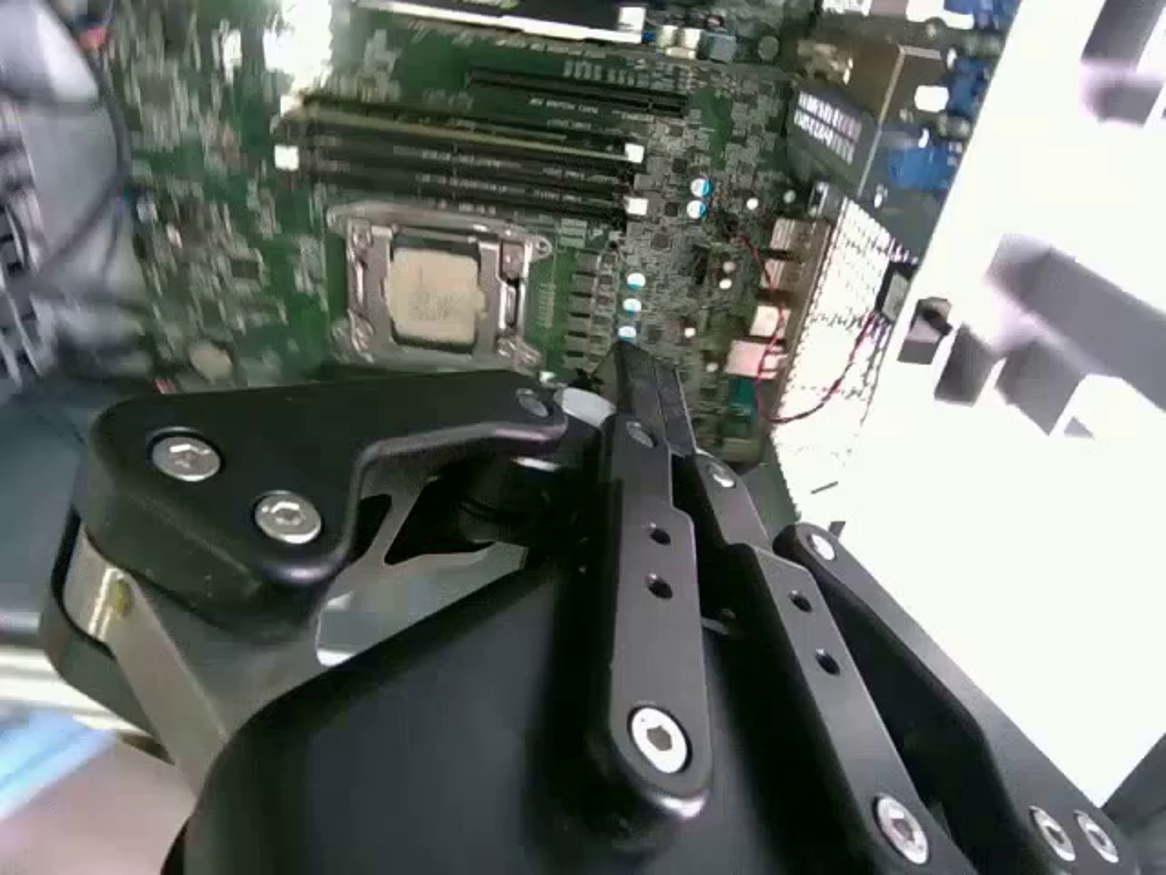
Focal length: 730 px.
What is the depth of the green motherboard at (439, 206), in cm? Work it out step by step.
Real size ~ 18.4 cm
Edges: (135, 188), (771, 227)
Apparent size = sqrt((771 - 135)**2 + (227 - 188)**2) = 637 px
Depth = focal length * real size / apparent size = 730 * 18.4 / 637 = 21.1 cm
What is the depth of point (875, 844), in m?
0.061
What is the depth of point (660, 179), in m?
0.205
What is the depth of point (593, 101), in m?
0.194
